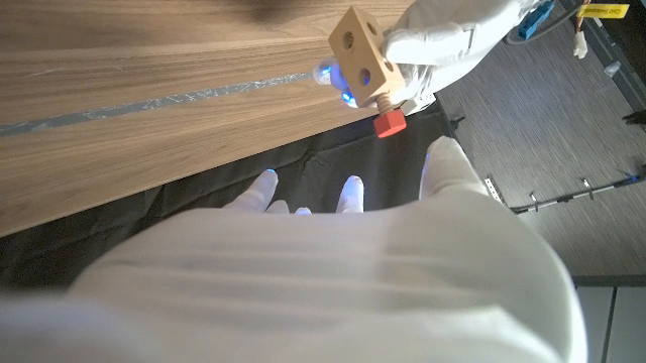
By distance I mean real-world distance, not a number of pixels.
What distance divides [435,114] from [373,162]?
47.8 cm

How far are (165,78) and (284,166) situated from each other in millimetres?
408

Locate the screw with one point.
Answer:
(391, 121)

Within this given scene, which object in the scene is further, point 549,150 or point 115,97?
point 549,150

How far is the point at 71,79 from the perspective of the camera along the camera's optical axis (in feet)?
0.660

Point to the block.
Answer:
[362, 54]

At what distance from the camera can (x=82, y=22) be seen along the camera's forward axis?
175 millimetres

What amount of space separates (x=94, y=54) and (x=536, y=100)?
2.258 metres

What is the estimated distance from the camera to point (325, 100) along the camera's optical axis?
1.636 ft

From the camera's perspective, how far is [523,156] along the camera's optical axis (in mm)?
1782

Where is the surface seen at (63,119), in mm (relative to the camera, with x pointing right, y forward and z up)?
(-266, 226, 65)

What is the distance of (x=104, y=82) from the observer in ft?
0.717

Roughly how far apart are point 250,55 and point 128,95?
141mm

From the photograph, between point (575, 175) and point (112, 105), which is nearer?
point (112, 105)

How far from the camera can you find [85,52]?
19.1 cm

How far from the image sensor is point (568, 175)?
1619 mm

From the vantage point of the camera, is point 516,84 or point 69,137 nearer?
point 69,137

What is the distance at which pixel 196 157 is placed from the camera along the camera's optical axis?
0.408m

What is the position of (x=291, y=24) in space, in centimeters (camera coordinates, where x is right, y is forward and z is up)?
(-4.6, 28.0, 19.0)
